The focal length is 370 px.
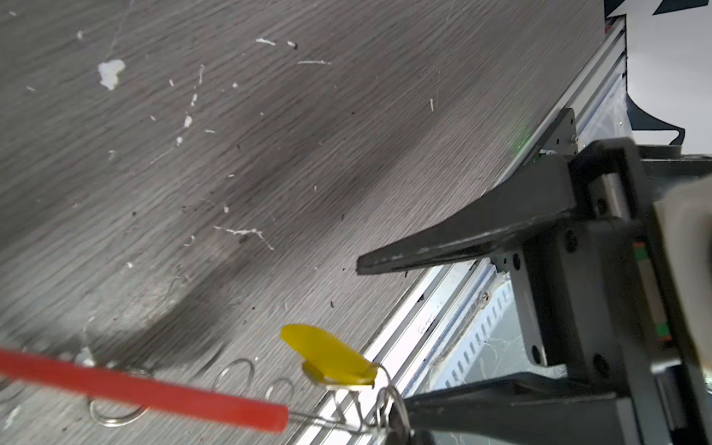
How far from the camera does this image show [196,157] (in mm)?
175

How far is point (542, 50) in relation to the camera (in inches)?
13.94

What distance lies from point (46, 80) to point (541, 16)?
378 mm

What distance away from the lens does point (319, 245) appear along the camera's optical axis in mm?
220

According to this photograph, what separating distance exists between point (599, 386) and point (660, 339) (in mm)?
24

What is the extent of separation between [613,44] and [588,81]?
96 millimetres

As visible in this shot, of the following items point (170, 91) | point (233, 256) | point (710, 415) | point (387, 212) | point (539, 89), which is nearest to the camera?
point (710, 415)

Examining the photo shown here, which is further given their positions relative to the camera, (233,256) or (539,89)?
(539,89)

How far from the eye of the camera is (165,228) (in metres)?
0.171

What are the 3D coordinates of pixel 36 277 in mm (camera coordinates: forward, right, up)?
(148, -112, -19)

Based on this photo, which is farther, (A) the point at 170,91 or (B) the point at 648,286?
(A) the point at 170,91

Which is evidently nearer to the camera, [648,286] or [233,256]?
[648,286]

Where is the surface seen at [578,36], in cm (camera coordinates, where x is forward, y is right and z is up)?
(40.5, 26.0, 20.1)

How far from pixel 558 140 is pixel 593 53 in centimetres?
15.0

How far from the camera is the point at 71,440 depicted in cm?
16.0

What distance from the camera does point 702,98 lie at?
1.535 feet

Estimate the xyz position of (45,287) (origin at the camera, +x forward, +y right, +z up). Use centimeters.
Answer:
(15.0, -11.1, -2.3)

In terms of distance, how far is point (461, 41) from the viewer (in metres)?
0.276

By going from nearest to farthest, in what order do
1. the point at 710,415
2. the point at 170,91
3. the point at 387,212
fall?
the point at 710,415 → the point at 170,91 → the point at 387,212

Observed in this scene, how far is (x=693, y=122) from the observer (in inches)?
19.41

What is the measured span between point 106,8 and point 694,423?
23.9cm

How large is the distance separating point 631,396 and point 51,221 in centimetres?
20.3

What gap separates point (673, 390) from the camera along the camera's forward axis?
0.101 metres
